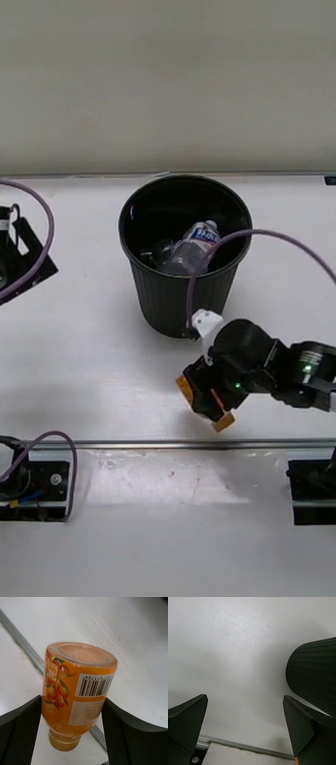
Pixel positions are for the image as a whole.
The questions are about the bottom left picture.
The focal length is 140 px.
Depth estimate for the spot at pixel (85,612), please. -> 22.2 centimeters from the camera.
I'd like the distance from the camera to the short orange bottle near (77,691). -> 10.4 centimeters.
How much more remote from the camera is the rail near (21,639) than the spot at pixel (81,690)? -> The rail near (21,639) sits 14.5 centimeters further back.
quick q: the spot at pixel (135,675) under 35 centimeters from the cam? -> Yes
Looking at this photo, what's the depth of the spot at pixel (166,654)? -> Estimated at 21.6 centimeters.
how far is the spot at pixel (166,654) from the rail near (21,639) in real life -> About 24.8 centimeters.
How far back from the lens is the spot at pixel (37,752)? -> Its depth is about 29.1 centimeters.
